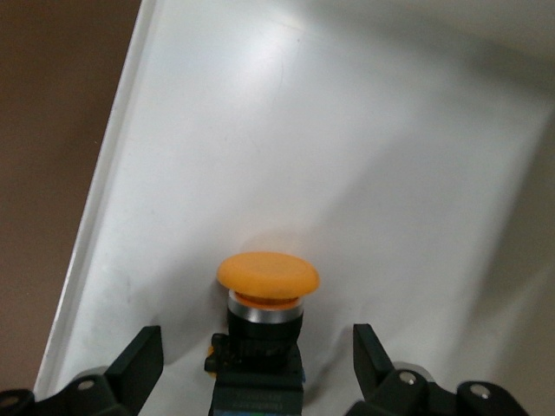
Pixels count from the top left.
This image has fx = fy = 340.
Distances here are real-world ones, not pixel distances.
Q: distance from pixel (519,111) to pixel (364,234)? Write numbers in words.
A: eight centimetres
Q: How far is pixel (55,157) from me, looking through this camera? Write numbers in words.
A: thirty-four centimetres
Q: Using depth, how far is pixel (265,371) from pixel (343,305)? Write numbers in words.
A: five centimetres
Q: Compute the depth of pixel (343,305) in camera coordinates. Write numbers in words.
A: fifteen centimetres
Q: Work out how far pixel (265,371) is from the camera's viewpoint. Write numbers in words.
A: twelve centimetres
Q: Is pixel (519,111) nearer than 20 centimetres to the camera or not?
A: yep
